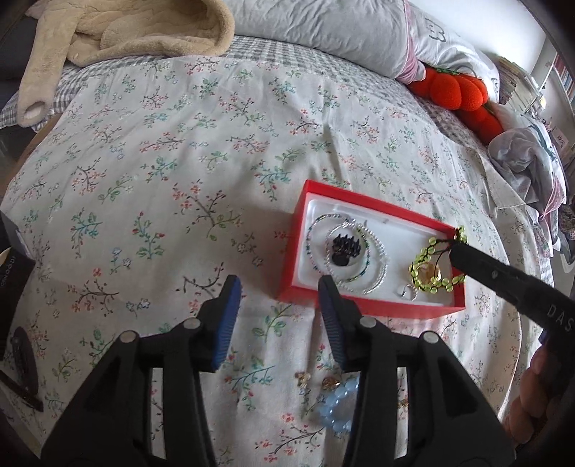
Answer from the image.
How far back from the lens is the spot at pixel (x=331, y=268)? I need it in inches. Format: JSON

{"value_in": 6.7}

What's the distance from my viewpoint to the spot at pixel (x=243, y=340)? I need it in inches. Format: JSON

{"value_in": 6.4}

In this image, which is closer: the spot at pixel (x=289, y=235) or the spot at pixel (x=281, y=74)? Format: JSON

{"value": "spot at pixel (x=289, y=235)"}

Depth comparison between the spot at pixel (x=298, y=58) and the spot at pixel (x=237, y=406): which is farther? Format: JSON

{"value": "spot at pixel (x=298, y=58)"}

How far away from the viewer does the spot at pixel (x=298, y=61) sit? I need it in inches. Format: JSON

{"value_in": 14.4}

